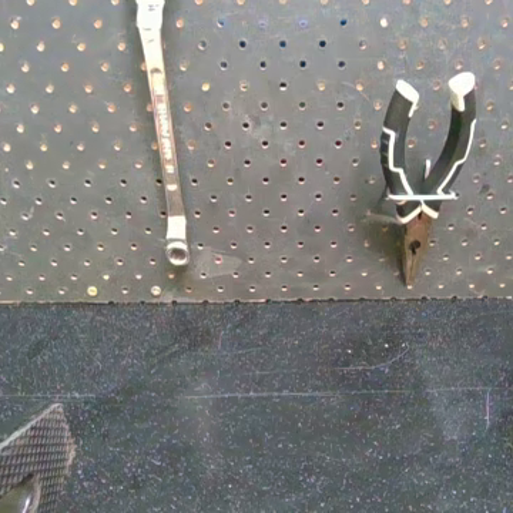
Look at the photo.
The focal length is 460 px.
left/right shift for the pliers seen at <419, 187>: 8.5 cm to the right.
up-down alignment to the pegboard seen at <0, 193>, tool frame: 3.4 cm down.
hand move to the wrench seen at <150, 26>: 9.3 cm to the left / 7.5 cm up / 23.0 cm forward.
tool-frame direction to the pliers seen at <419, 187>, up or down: Down.
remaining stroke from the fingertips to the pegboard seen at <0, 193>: 23.8 cm.
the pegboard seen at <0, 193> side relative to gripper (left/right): Left.
